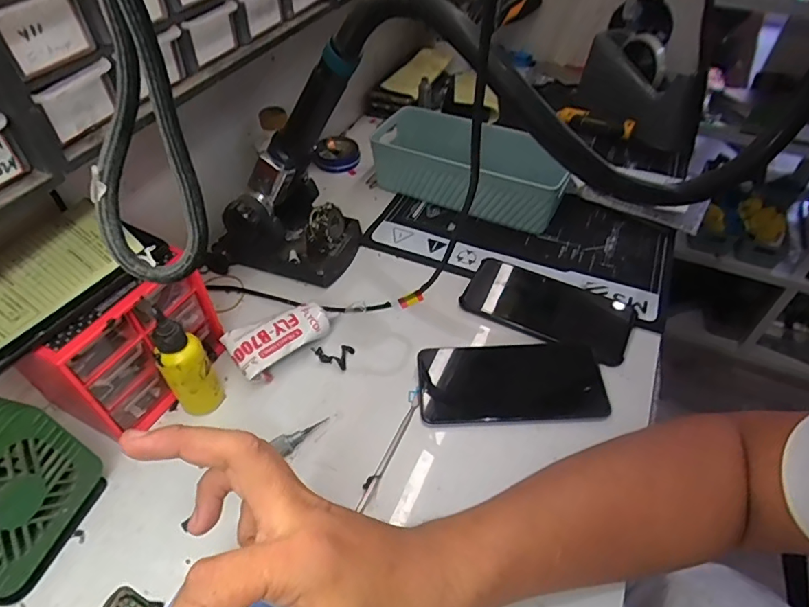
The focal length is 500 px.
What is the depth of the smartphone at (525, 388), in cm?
44.2
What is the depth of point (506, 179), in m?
0.597
